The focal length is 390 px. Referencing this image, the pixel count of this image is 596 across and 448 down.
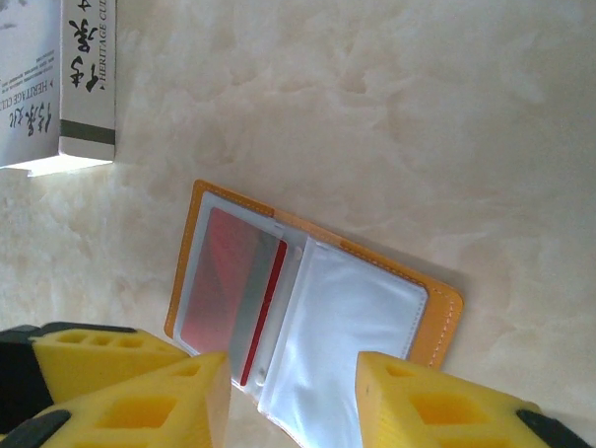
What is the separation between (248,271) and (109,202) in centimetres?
16.1

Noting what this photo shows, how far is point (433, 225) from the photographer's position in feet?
0.513

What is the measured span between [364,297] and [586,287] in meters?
0.076

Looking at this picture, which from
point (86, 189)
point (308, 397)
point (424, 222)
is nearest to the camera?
point (424, 222)

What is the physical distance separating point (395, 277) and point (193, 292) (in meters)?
0.136

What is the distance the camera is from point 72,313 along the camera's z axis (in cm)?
34.2

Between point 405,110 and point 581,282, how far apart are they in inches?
3.55

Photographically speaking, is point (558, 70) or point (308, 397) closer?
point (558, 70)

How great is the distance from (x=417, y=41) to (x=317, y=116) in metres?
0.054

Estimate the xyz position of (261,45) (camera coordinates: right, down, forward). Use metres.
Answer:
(-0.020, -0.097, 0.211)

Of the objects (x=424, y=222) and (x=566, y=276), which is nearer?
(x=566, y=276)

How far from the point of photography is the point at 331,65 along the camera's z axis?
18.5 centimetres

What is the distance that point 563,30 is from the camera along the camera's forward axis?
0.131 meters

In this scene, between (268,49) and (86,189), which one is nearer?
(268,49)

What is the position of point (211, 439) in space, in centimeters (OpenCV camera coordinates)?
(-1.7, 4.2, 7.4)

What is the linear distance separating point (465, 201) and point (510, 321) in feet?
0.152

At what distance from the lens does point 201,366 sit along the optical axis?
0.262ft

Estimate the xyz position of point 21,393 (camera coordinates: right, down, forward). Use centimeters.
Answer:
(-10.7, 6.6, 14.7)

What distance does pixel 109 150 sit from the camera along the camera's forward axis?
297 millimetres

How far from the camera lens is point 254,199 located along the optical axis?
0.213 m

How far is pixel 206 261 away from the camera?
0.234m

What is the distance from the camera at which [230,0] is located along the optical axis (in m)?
0.225

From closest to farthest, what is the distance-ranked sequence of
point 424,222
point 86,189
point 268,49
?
point 424,222 < point 268,49 < point 86,189
